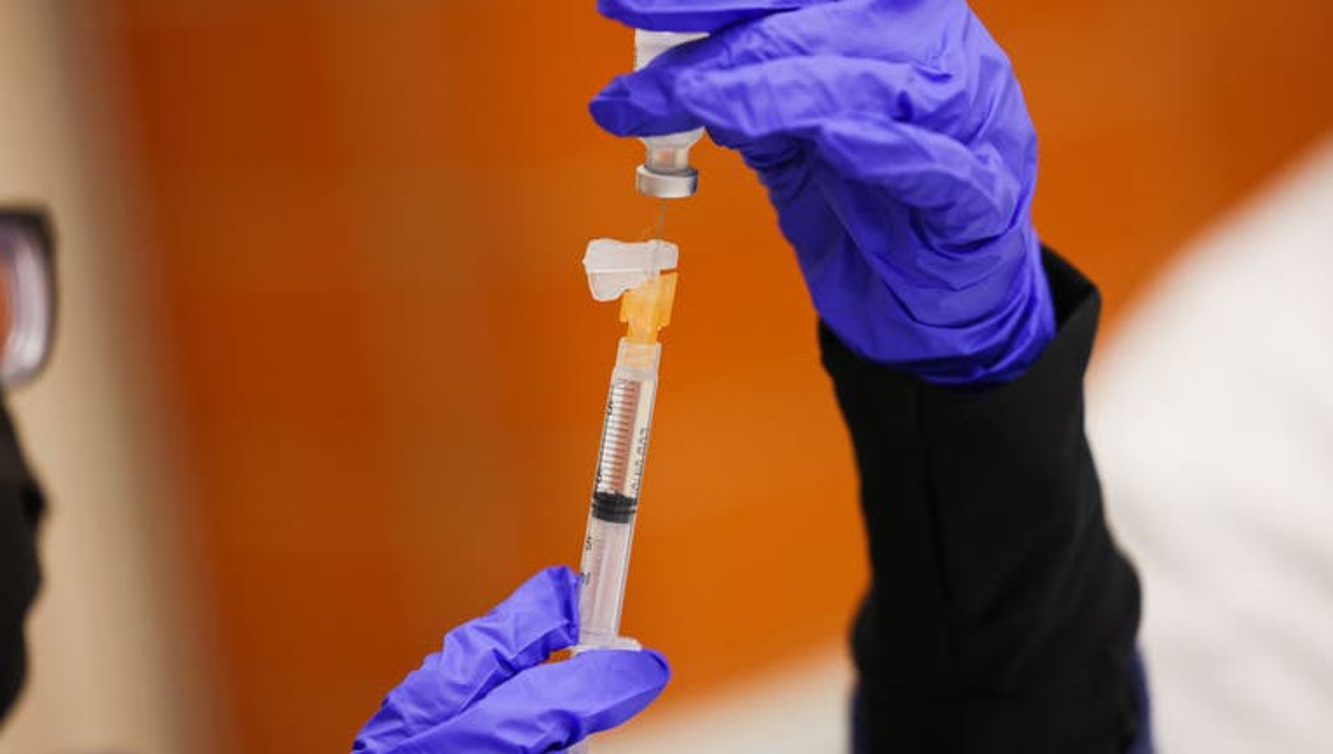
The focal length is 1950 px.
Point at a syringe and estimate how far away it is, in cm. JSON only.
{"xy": [623, 428], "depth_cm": 46.1}
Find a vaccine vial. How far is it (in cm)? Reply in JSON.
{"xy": [665, 147], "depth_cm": 42.4}
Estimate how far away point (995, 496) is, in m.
0.471
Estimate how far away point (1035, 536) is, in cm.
47.8
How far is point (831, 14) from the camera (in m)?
0.420
